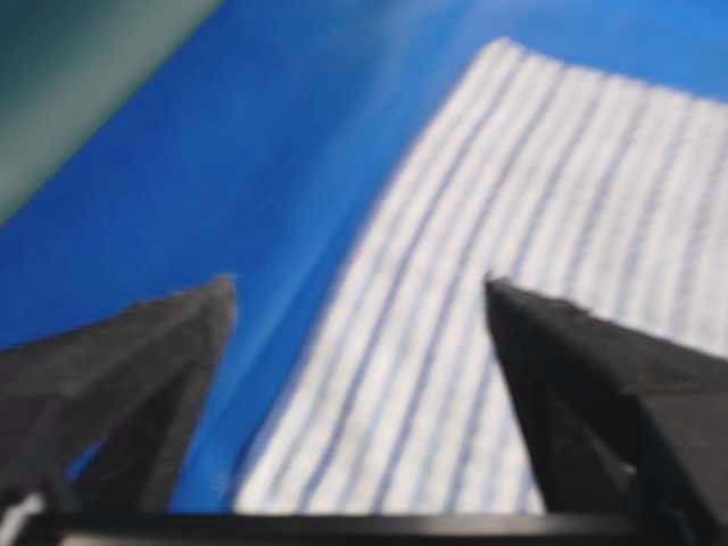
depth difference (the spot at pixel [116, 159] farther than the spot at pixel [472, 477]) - 110 millimeters.
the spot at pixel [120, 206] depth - 385 millimeters.
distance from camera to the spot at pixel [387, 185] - 402 millimeters.
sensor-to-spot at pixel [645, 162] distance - 422 millimeters.
